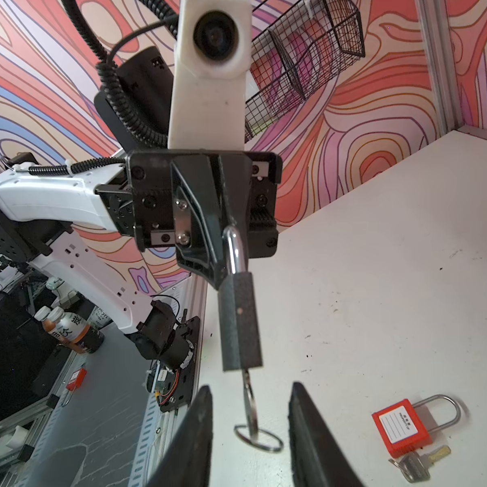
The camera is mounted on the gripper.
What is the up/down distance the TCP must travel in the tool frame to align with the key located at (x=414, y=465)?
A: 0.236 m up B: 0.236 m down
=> B
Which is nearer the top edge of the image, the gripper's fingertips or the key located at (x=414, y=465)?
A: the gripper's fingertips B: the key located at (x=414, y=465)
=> A
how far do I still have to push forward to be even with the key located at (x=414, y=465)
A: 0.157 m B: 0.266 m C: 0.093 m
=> C
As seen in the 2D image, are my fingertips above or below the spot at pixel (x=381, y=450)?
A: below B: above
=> B
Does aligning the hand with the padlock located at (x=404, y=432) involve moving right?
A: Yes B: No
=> A
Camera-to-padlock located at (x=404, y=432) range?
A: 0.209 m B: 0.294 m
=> B
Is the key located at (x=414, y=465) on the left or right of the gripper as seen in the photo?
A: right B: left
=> A
